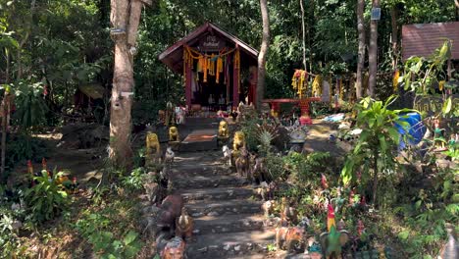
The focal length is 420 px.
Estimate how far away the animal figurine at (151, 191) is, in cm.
730.5
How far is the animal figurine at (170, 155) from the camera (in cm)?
868.8
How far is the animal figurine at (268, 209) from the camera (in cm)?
717.2
